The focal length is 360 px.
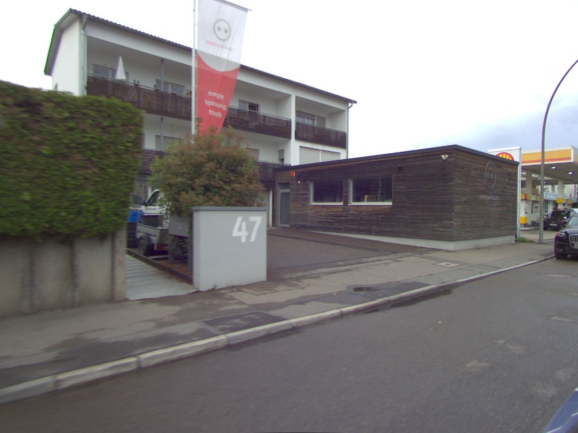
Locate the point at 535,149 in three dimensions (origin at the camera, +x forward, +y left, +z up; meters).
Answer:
(24.57, -20.23, 4.75)

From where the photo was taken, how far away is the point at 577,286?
692 cm

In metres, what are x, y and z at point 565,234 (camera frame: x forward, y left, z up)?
(11.62, -10.72, -0.62)

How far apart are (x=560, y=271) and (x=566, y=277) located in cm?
110

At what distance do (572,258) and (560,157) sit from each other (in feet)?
50.5

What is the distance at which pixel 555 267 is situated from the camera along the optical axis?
9313 millimetres

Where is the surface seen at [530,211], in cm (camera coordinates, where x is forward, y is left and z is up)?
(2811, -2266, 36)

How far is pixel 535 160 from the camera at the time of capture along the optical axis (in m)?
24.6

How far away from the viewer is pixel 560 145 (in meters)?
22.6

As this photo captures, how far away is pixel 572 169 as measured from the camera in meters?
28.6

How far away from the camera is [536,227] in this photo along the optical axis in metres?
27.5

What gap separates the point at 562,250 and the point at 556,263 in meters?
2.67

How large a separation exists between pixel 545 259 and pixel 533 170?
24263 millimetres

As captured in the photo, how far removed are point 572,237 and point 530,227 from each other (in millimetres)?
19965

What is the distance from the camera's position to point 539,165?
27155 millimetres

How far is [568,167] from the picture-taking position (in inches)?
1094

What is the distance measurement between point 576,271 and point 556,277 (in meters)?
1.87

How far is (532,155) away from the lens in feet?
81.1
